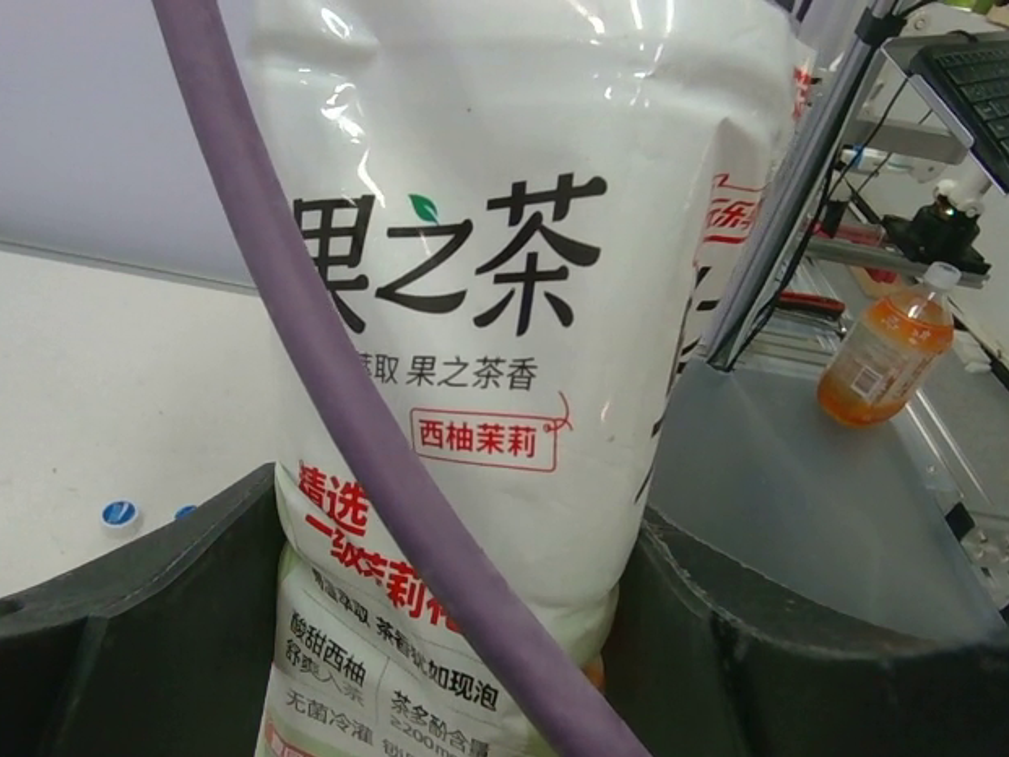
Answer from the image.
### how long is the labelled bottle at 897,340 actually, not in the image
205 mm

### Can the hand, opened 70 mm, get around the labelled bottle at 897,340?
No

